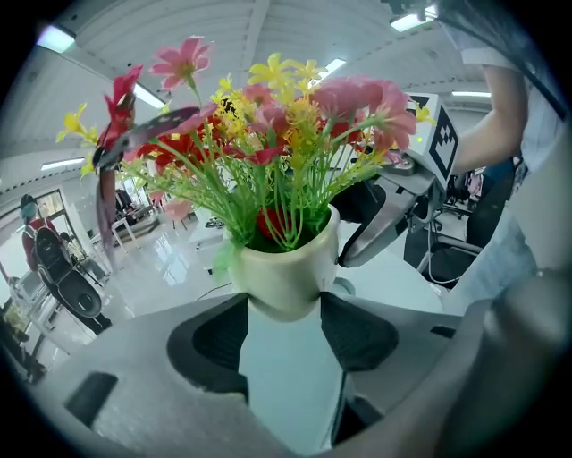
1. Is the point at (x=394, y=235) at a shallower depth than the point at (x=378, y=258)? Answer yes or no.
Yes.
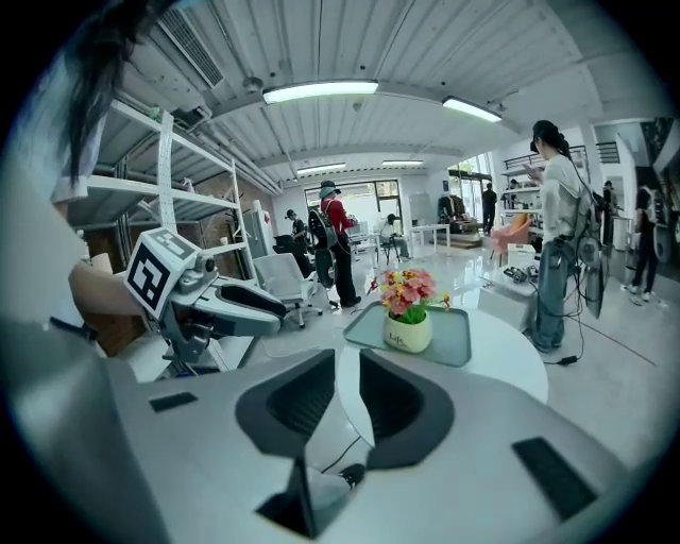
2. Is the point at (x=235, y=333) at a shallower depth than the point at (x=302, y=340)? Answer yes or no.
Yes.
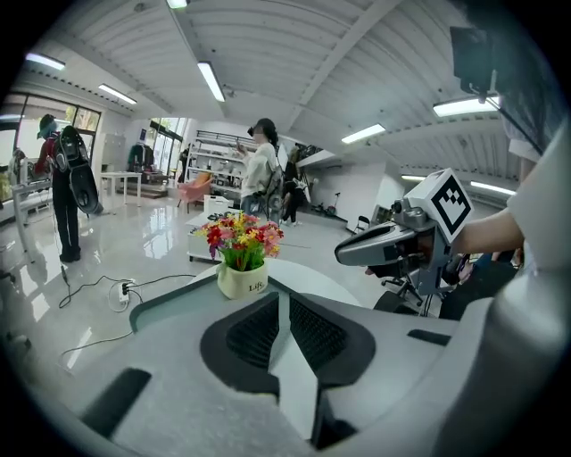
3. Is the point at (x=282, y=121) at a shallower depth than the point at (x=362, y=172)? Answer yes or no.
Yes.
